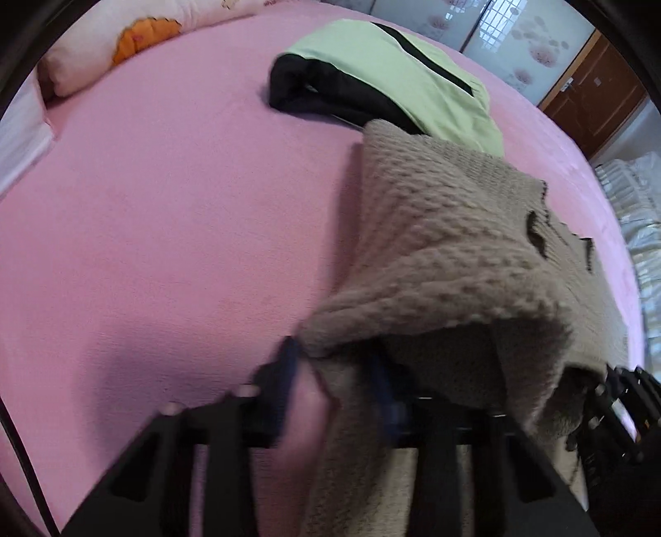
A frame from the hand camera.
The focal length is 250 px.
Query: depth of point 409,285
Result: About 7.3 cm from the camera.
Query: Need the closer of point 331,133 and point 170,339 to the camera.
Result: That's point 170,339.
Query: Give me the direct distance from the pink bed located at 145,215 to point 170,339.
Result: approx 7.3 cm
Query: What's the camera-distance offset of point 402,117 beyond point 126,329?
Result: That's about 8.2 cm.
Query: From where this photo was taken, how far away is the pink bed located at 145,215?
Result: I'd estimate 11.2 cm.
